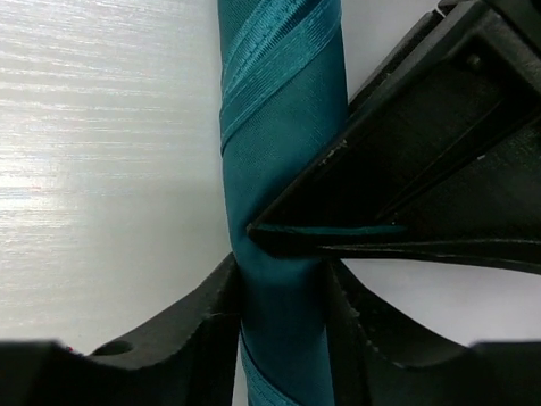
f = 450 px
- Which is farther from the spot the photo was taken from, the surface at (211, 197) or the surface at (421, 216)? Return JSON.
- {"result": "surface at (211, 197)"}
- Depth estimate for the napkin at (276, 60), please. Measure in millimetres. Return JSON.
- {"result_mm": 120}
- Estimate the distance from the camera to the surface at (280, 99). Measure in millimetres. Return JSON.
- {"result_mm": 121}
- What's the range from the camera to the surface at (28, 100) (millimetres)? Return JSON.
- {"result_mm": 125}
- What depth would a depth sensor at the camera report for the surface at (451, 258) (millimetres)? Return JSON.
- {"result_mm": 112}
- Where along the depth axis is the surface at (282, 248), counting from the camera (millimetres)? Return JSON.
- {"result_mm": 125}
